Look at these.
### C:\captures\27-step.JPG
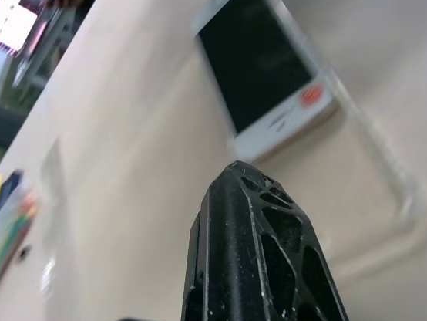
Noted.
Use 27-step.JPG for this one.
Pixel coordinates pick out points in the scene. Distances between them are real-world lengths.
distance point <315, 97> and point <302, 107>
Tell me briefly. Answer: Close to 7 millimetres.
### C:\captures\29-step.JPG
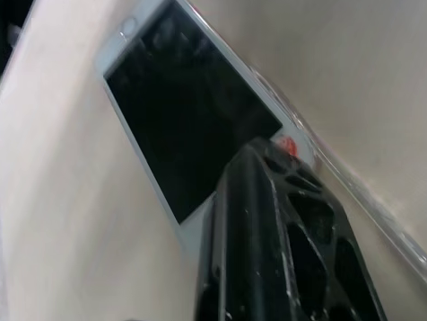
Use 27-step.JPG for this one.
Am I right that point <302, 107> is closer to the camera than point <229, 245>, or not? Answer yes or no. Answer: No.
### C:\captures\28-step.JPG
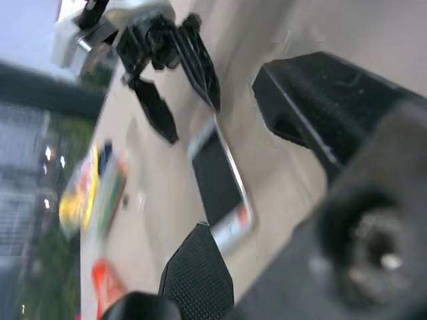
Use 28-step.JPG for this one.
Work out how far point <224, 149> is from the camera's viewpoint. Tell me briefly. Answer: Around 226 millimetres.
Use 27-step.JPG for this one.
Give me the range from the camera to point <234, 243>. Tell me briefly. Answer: 61 millimetres, roughly.
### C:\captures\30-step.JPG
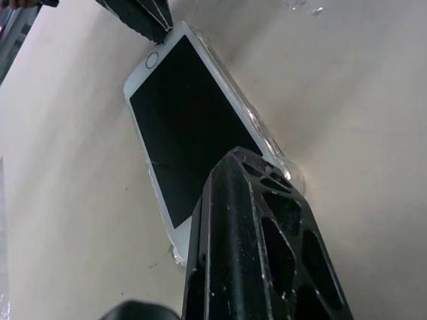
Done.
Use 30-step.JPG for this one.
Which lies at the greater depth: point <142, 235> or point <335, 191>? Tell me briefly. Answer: Point <142, 235> is further away.
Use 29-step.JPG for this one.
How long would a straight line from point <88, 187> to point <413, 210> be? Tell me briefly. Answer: ~190 millimetres
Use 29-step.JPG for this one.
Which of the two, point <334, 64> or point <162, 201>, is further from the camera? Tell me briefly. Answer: That would be point <162, 201>.
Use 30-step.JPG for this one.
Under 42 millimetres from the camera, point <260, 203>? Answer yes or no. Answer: No.
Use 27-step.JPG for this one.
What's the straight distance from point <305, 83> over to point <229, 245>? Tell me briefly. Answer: About 99 millimetres apart.
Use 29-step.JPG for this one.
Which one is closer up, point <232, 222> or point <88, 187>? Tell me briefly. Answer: It's point <232, 222>.
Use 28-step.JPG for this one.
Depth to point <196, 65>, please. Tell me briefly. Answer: 201 millimetres.
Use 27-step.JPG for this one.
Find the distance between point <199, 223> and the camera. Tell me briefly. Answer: Depth: 80 millimetres.
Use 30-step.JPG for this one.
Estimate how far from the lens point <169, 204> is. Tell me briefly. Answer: 137 millimetres.
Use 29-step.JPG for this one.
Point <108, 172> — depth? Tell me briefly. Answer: The camera is 208 millimetres from point <108, 172>.
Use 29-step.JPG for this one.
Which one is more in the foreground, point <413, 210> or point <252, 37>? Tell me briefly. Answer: Point <413, 210> is closer to the camera.
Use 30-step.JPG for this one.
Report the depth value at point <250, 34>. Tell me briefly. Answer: 145 millimetres or so.
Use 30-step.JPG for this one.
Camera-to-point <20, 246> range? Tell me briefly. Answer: I'd estimate 273 millimetres.
